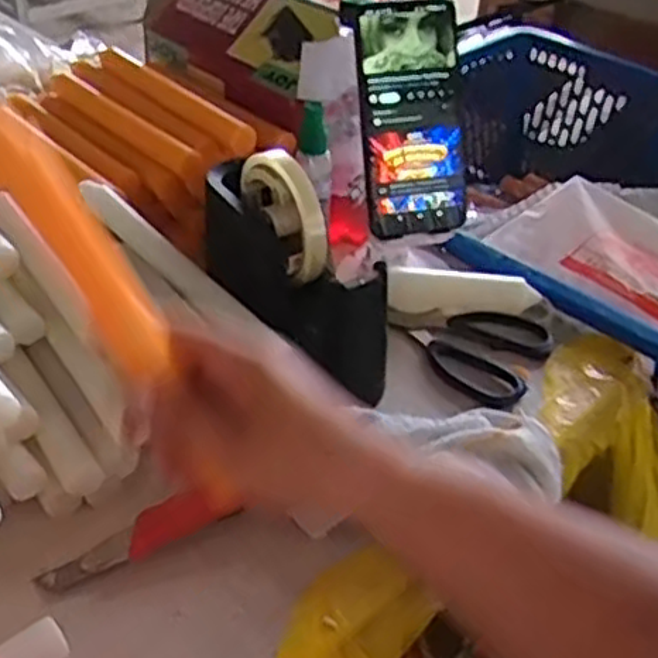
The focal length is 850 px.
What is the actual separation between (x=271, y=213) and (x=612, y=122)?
0.634 metres

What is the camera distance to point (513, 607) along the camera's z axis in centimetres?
36.4

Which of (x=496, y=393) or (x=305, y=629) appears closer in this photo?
(x=305, y=629)

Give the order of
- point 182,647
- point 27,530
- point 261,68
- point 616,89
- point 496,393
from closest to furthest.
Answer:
point 182,647, point 27,530, point 496,393, point 261,68, point 616,89

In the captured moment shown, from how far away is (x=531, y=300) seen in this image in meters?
0.655

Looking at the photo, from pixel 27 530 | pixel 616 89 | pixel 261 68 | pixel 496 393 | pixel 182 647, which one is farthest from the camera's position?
pixel 616 89

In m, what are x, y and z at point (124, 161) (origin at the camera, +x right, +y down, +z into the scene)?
(-0.162, -0.133, 0.666)

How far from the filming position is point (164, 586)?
45.0 cm

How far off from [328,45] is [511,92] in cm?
51.7

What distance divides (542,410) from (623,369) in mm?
85

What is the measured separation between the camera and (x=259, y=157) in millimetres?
563

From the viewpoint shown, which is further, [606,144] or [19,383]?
[606,144]

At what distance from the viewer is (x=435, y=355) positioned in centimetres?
61.6

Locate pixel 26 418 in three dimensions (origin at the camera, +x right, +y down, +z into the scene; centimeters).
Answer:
(-17.2, 5.1, 47.7)

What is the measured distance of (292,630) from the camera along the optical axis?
43.8 cm

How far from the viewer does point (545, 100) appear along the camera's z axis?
1.071 meters

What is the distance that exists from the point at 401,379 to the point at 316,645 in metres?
0.205

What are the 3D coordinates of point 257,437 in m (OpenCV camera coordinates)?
(-0.029, 0.043, 0.339)

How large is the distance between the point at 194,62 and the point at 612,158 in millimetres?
558

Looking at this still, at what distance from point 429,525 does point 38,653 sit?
7.96 inches

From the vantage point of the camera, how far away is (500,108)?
1.104 meters

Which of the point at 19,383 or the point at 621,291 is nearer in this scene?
the point at 19,383

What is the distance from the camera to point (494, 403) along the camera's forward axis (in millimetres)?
580
